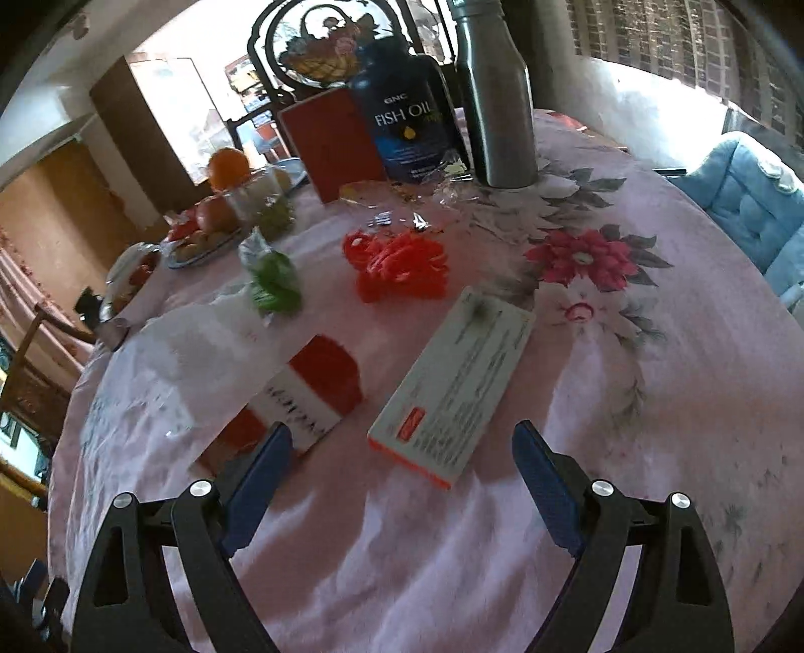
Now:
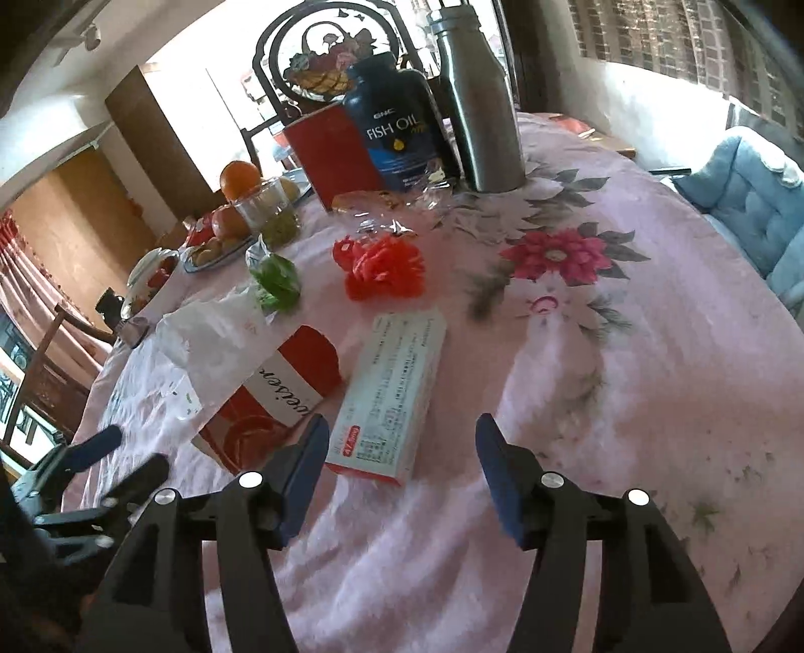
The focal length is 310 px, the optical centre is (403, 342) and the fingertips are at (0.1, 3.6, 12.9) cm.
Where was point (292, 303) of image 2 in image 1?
[294, 304]
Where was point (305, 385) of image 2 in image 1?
[321, 403]
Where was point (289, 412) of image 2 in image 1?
[303, 435]
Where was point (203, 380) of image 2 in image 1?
[197, 395]
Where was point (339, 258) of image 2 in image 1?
[350, 255]
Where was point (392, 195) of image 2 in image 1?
[404, 187]
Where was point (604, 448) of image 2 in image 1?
[648, 461]
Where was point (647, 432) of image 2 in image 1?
[685, 444]
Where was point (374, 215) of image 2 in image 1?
[389, 208]
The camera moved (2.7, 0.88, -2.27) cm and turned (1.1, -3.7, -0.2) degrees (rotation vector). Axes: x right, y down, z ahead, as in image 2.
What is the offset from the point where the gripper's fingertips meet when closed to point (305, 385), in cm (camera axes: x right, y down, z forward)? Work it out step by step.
Match in image 1: (321, 403)
Lens distortion: small
Without the rotation = (321, 403) rotated by (-1.1, 3.7, 0.2) degrees = (342, 408)
Disparity in x = 342 - 305 = 37 px
Pixels from centre = 342 - 403 = -61 px
Depth = (focal length × move right - pixels from centre × move ahead) / disparity = (310 × 2.7 - (-61) × (-2.27)) / 37 = (837 - 138.47) / 37 = 698.53 / 37 = 18.9 cm
Right of the camera ≈ -6.2 cm
Down from the camera ≈ 2.7 cm
From the fingertips = (right, down, depth) - fingertips = (-6.2, 2.7, 18.9) - (0.1, 3.6, 12.9) = (-6.3, -0.9, 6.0) cm
If I closed now, would that point be between the fingertips? no
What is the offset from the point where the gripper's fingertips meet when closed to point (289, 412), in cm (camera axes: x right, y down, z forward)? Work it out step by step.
Match in image 1: (303, 435)
Lens distortion: small
Without the rotation = (303, 435) rotated by (-1.1, 3.7, 0.2) degrees = (324, 439)
Disparity in x = 324 - 289 = 35 px
Pixels from centre = 324 - 403 = -79 px
Depth = (focal length × move right - pixels from centre × move ahead) / disparity = (310 × 2.7 - (-79) × (-2.27)) / 35 = (837 - 179.33) / 35 = 657.67 / 35 = 18.8 cm
Right of the camera ≈ -7.4 cm
Down from the camera ≈ 4.5 cm
From the fingertips = (right, down, depth) - fingertips = (-7.4, 4.5, 18.8) - (0.1, 3.6, 12.9) = (-7.5, 0.9, 5.9) cm
If I closed now, would that point be between the fingertips? no
